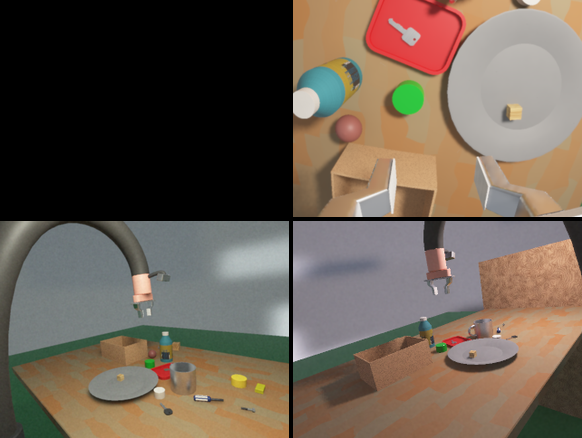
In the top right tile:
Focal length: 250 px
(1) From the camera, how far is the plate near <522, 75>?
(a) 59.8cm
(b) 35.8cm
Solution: b
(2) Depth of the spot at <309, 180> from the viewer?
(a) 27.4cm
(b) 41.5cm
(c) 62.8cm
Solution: b
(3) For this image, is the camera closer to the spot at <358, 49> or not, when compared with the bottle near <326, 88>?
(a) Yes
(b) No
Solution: b
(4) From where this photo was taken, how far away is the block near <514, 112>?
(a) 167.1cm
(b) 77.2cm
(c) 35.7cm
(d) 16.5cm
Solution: c
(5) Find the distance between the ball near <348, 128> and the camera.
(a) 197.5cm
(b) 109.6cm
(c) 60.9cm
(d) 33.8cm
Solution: d
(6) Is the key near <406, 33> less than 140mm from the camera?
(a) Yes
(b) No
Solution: b
